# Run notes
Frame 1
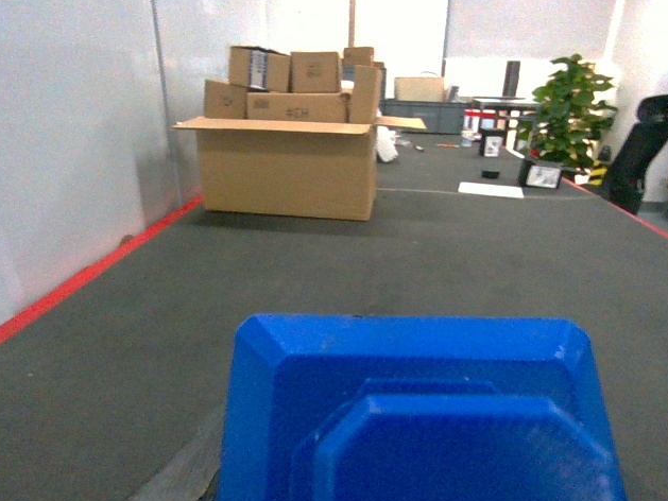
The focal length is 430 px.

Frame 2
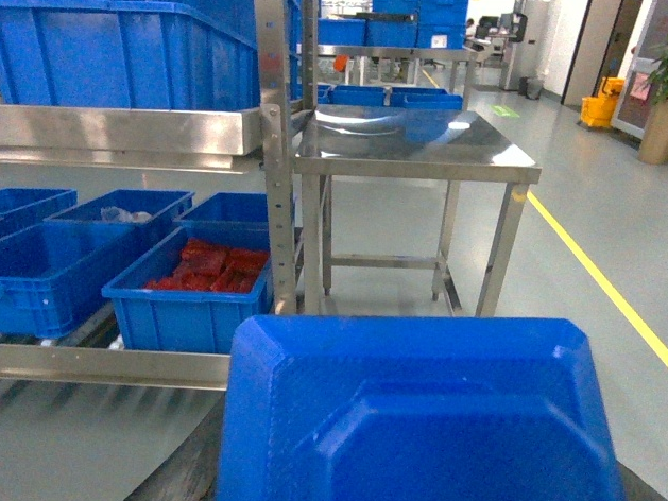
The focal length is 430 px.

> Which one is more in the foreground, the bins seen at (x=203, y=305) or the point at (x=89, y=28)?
point at (x=89, y=28)
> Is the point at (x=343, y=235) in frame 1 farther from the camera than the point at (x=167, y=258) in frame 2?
no
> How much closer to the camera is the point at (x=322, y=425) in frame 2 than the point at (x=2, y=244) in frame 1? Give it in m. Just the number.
0.625
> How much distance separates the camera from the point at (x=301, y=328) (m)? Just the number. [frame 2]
0.077
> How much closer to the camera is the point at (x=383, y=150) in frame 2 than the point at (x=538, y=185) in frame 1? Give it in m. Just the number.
0.543
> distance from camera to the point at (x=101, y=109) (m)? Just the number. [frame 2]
0.718
